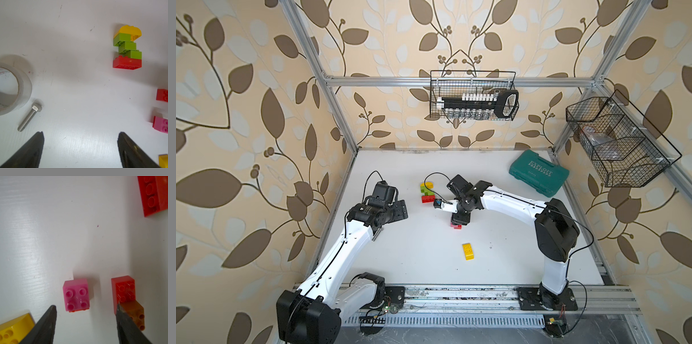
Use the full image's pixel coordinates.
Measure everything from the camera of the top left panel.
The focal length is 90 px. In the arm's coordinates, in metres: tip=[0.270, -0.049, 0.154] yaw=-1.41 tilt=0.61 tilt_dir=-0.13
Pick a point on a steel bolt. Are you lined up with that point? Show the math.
Steel bolt: pixel (29, 117)
Where the gripper would land if lowered vertically: (69, 111)
Error right in the picture ≈ -0.090 m
Error up in the picture ≈ -0.007 m
Picture right, in the arm's axes = (cos(yaw), sin(yaw)) = (cos(-1.41), sin(-1.41)) = (0.160, -0.987)
Picture up, in the arm's axes = (-sin(yaw), cos(yaw)) = (0.987, 0.160)
Move = error right × picture right + error up × picture up = -0.090 × (0.160, -0.987) + (-0.007) × (0.987, 0.160) = (-0.021, 0.088) m
New position = tip + move = (0.270, -0.049) + (-0.021, 0.088) = (0.249, 0.039) m
Length of the move = √((-0.021)² + 0.088²) = 0.090 m
Lined up (within 0.02 m)? 0.090 ≥ 0.02, so no
